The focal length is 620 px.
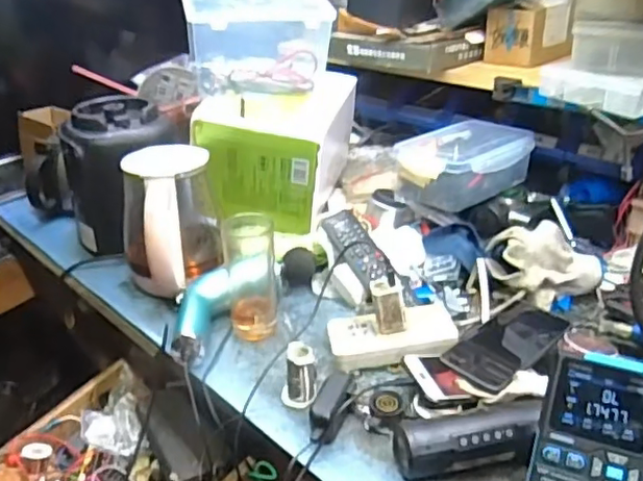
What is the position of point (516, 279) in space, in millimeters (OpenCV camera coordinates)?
(247, 50, 795)

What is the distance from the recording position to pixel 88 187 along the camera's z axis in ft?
3.127

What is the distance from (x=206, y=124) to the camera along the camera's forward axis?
2.924ft

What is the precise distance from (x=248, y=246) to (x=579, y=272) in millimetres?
446

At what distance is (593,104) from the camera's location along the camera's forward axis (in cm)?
79.4

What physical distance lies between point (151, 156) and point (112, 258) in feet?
0.795

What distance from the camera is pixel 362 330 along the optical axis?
29.45 inches

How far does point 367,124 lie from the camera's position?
51.08 inches

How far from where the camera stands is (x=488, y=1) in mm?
967

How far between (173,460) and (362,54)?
0.721 m

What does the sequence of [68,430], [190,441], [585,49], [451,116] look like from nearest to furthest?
[190,441], [585,49], [68,430], [451,116]

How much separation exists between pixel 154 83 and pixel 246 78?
50.5 cm

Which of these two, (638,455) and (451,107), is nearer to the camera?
(638,455)

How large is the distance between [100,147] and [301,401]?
497mm

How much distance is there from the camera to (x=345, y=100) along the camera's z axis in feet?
3.286

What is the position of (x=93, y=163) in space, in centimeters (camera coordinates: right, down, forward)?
(-34.0, -11.4, 92.3)

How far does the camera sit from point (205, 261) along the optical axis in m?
0.900

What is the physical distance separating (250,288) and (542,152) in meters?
0.508

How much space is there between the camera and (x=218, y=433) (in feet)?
2.285

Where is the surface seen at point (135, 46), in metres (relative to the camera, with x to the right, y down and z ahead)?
(-0.522, -0.546, 1.750)

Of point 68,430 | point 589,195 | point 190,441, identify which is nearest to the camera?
point 190,441

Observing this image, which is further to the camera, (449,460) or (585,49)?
(585,49)

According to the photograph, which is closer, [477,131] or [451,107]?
[477,131]
